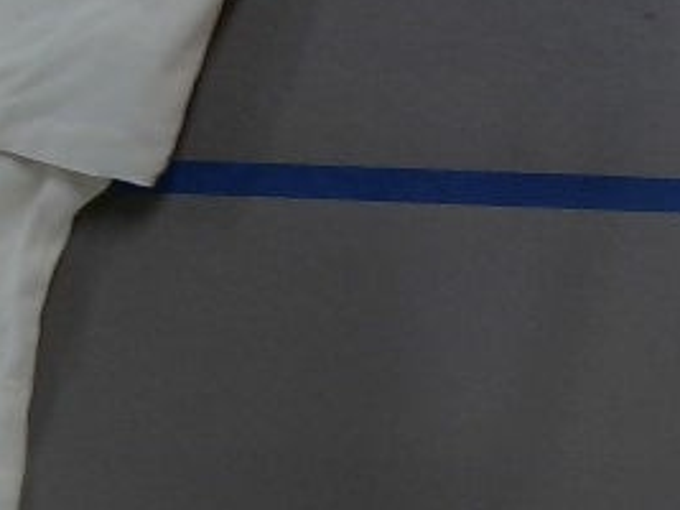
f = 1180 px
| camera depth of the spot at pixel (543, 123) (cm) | 33.7 |
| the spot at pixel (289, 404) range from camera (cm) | 34.5 |
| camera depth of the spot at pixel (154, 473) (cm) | 35.0 |
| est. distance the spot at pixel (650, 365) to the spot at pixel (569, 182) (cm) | 5.8 |
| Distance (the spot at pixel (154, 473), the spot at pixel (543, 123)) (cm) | 15.2 |
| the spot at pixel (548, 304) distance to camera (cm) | 33.7 |
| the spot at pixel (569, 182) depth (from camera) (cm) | 33.6 |
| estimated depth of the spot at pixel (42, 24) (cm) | 34.3 |
